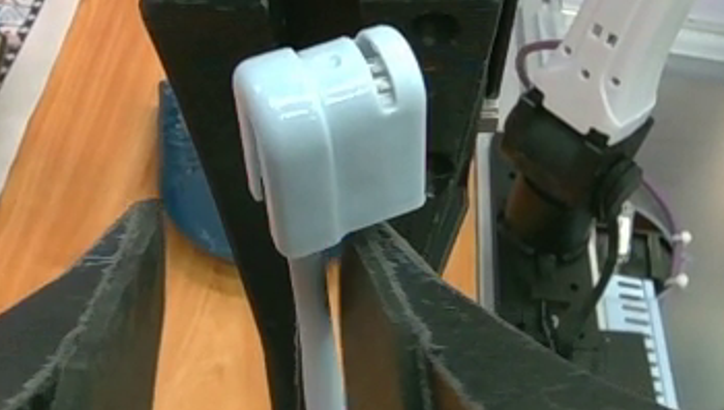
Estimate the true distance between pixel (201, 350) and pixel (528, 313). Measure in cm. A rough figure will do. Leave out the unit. 23
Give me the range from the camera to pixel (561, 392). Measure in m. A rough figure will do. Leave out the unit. 0.08
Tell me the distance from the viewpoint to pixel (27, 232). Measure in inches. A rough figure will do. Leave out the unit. 25
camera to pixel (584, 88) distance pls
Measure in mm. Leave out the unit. 564
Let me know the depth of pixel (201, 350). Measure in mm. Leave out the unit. 600
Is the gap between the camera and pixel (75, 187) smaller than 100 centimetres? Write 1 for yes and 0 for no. 1
